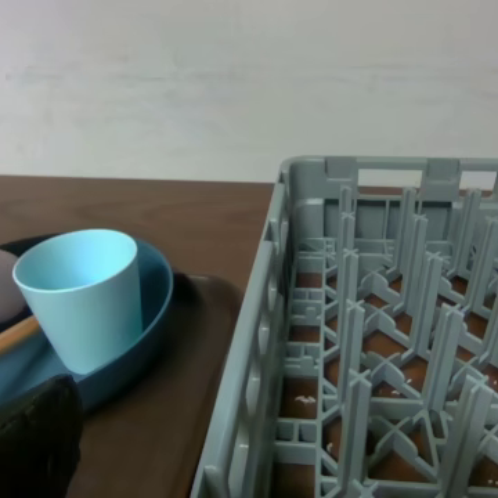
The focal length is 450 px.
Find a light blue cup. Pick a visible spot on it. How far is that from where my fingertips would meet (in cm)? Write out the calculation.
Where the fingertips would meet: at (288, 412), depth ≈ 9.5 cm
Light blue cup: at (76, 274), depth ≈ 31.2 cm
Forward = object depth − fingertip depth = 31.2 − 9.5 = 21.7 cm
Right of the fingertips ≈ -14.8 cm
Down from the fingertips ≈ -1.6 cm
Distance = √(forward² + right² + down²) = √(21.7² + (-14.8)² + (-1.6)²) = 26.3 cm
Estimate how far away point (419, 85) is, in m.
0.537
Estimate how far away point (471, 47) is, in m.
0.511
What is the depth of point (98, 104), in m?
0.591
